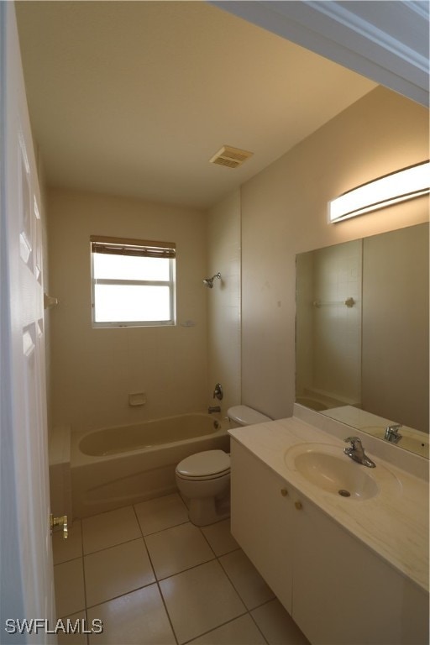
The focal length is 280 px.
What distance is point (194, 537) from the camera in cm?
191

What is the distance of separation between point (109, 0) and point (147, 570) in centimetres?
269

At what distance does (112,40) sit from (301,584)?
7.65ft

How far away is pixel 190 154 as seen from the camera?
2002 millimetres

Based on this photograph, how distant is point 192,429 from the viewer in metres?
3.10

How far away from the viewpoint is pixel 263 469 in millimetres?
1374

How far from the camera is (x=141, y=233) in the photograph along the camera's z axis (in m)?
2.89

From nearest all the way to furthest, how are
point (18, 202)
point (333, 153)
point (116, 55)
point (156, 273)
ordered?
point (18, 202)
point (116, 55)
point (333, 153)
point (156, 273)

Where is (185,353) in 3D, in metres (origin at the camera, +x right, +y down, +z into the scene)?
(-0.33, 0.35, 3.14)

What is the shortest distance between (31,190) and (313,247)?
154 centimetres

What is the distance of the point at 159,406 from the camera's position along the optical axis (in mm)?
3027

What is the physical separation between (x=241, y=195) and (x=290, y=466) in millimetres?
2180

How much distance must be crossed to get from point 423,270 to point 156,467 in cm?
228

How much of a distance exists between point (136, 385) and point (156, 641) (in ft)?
6.21

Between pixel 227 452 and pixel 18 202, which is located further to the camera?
pixel 227 452

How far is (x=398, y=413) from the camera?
52.0 inches

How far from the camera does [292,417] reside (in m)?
1.88

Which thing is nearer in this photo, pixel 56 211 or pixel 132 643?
pixel 132 643

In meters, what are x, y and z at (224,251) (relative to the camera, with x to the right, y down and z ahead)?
(0.10, -0.71, 2.82)

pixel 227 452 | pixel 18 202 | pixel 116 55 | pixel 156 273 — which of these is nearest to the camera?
pixel 18 202

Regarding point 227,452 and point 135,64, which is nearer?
point 135,64

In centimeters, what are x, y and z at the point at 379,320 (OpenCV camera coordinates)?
(83, -1, 141)

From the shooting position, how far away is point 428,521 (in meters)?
0.93
